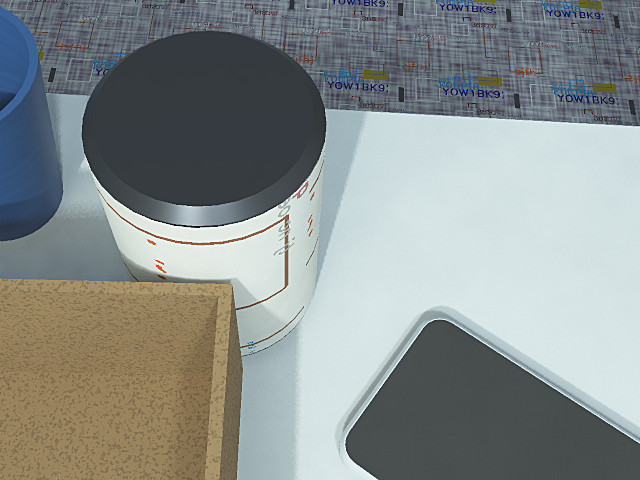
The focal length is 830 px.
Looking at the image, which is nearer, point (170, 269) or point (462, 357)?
point (170, 269)

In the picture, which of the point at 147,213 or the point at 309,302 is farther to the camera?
the point at 309,302

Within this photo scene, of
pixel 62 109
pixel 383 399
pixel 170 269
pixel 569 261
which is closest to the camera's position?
pixel 170 269

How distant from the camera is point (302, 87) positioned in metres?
0.26

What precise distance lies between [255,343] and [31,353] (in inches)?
3.21

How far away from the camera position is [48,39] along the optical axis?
1.25 metres

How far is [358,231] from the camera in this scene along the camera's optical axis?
14.14 inches

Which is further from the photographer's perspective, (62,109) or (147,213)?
(62,109)

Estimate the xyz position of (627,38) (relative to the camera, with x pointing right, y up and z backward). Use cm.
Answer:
(47.7, 31.2, -129.1)

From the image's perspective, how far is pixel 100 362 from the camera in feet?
1.02

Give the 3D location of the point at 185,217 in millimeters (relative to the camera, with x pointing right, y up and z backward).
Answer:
(-38, 6, -235)

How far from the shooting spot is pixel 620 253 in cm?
35.9

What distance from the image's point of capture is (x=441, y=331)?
1.078 ft

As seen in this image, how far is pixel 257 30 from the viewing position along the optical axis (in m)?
1.27

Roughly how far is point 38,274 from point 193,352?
0.09m

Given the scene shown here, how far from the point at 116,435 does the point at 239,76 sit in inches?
5.62

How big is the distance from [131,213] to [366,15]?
1116 mm

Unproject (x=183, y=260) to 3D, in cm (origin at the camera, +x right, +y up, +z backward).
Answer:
(-4.2, -0.6, -25.4)

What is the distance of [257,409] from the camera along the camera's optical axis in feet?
1.05

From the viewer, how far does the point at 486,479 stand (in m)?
0.30

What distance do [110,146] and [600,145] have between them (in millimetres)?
240

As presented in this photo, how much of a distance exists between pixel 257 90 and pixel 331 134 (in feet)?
0.43

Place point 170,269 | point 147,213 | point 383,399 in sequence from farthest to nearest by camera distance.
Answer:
point 383,399
point 170,269
point 147,213
